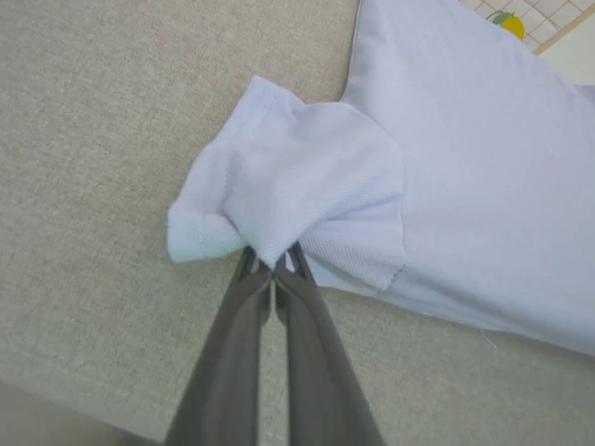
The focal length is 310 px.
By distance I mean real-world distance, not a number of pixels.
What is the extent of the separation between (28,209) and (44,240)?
18mm

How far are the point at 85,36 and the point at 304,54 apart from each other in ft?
0.475

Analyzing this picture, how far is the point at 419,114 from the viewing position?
0.794 feet

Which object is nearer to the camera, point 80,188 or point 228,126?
point 80,188

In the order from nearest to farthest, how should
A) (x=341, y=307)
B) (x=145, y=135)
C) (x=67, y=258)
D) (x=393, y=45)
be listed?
(x=67, y=258) → (x=145, y=135) → (x=341, y=307) → (x=393, y=45)

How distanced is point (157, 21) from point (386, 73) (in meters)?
0.168

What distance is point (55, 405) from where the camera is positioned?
0.125m

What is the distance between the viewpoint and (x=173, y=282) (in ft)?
0.493

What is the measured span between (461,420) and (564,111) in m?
0.319

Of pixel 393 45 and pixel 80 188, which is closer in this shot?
pixel 80 188

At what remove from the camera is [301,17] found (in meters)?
0.230

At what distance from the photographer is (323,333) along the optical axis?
6.8cm

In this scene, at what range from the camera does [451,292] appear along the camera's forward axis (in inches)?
7.52

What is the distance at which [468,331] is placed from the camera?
0.207m

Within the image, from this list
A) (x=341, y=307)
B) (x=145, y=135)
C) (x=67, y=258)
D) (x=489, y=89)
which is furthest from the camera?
(x=489, y=89)

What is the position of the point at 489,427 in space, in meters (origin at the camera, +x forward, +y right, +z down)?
(0.198, 0.119, 0.126)

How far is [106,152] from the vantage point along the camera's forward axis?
15.0 centimetres

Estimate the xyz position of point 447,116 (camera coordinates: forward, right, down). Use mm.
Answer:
(256, 121, -87)

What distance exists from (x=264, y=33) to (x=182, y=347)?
21.3 centimetres

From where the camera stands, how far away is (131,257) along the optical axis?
5.71 inches

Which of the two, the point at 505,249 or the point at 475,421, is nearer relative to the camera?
the point at 475,421

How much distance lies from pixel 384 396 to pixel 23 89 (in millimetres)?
265

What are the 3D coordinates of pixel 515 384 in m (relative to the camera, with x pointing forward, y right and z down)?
(0.211, 0.141, 0.105)
